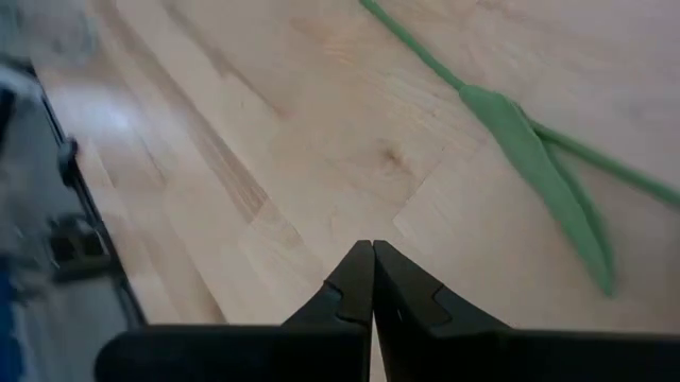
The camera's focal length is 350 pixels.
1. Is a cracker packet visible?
no
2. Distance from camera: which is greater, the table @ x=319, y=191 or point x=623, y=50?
the table @ x=319, y=191
